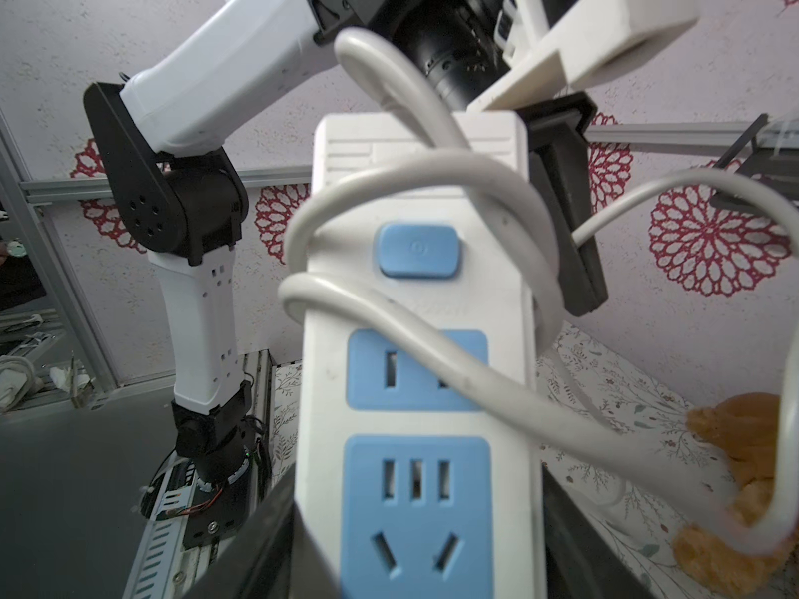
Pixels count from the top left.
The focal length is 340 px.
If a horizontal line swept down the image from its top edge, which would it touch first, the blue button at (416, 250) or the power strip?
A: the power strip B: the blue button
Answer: B: the blue button
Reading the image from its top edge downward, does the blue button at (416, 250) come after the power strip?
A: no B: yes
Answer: A: no
